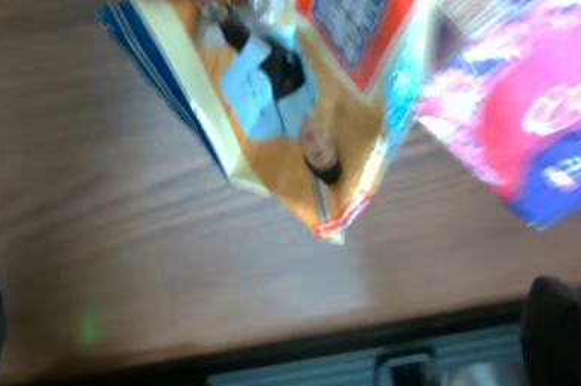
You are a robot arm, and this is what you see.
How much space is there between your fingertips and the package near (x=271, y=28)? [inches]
4.3in.

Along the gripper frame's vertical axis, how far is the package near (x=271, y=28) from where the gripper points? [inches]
Up 1.0in.

